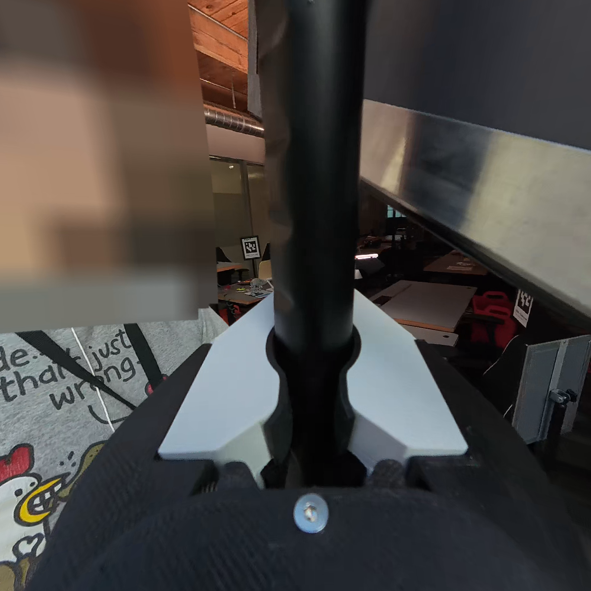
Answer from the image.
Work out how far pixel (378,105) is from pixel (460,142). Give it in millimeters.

About 50 millimeters.

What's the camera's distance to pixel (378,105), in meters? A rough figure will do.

It's roughly 0.12 meters from the lens.

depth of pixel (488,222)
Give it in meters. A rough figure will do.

Around 0.07 meters.

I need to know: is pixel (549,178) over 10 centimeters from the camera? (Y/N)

N

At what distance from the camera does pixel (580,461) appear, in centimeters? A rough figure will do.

Estimated at 161 centimeters.

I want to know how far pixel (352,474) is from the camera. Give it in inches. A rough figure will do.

4 inches or so.

